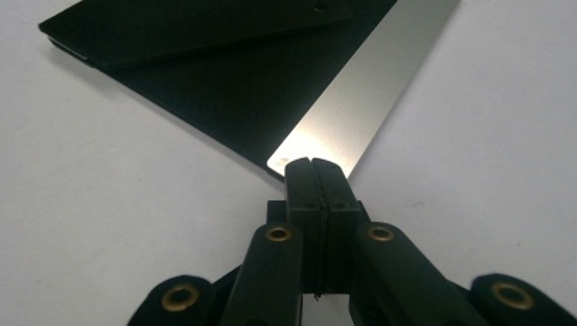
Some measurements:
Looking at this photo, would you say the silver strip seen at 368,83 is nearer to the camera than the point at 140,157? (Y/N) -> N
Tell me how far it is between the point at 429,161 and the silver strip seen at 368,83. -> 45 mm
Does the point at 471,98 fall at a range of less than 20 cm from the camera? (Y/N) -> Y
